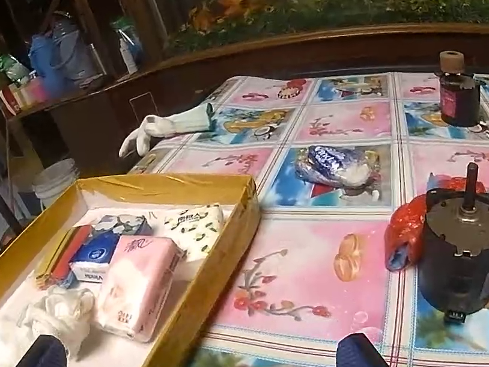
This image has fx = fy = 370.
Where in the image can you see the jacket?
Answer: not found
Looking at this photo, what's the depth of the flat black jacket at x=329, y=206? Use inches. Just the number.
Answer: not in this picture
how long is the pink tissue pack at x=138, y=284 actually, not in the image
Use inches. Just the number.
Answer: 3.0
Locate a floral pack with one point.
Answer: x=195, y=228
Where in the image can you see a motor?
Answer: x=463, y=257
